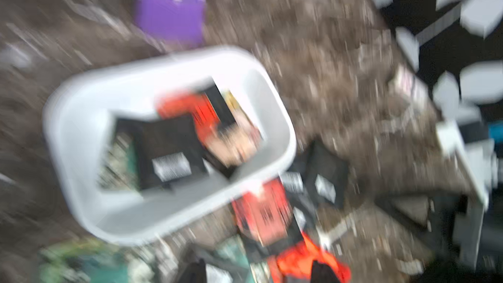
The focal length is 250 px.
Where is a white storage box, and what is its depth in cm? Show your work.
Location: (128, 218)
Opposite edges: (58, 177), (281, 102)
Span in pixels = √((281 − 58)² + (177 − 102)²) = 235 px
Real span ≈ 24.6 cm
Depth = focal length × real span / span in pixels = 250 × 24.6 / 235 = 26.2 cm
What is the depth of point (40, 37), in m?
0.308
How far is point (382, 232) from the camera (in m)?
0.395
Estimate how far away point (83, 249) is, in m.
0.248
